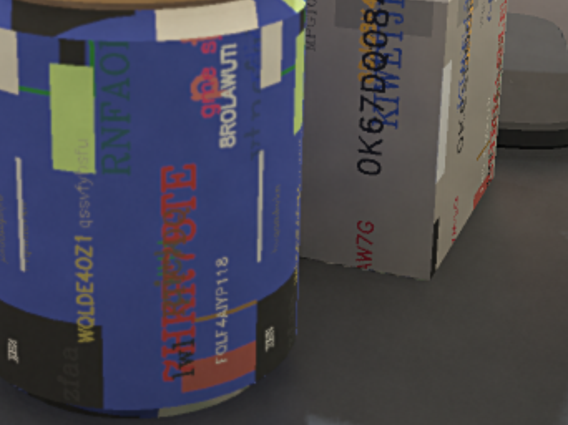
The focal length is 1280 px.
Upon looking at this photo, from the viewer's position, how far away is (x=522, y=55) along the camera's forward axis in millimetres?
545

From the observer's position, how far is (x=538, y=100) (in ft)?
1.600

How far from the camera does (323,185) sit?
1.194 feet

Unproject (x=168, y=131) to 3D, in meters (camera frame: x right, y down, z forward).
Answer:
(-0.024, -0.017, 0.263)

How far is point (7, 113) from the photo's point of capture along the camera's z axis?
26.8 centimetres

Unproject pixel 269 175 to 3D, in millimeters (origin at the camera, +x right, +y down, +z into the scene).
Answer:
(-3, -8, 283)

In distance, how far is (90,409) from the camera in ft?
0.946

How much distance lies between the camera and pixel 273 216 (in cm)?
28.8

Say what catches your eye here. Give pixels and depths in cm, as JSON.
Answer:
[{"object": "jar", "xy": [133, 143], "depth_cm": 26.3}]

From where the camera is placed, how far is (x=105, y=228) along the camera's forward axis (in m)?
0.270

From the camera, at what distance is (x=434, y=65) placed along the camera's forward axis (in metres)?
0.340
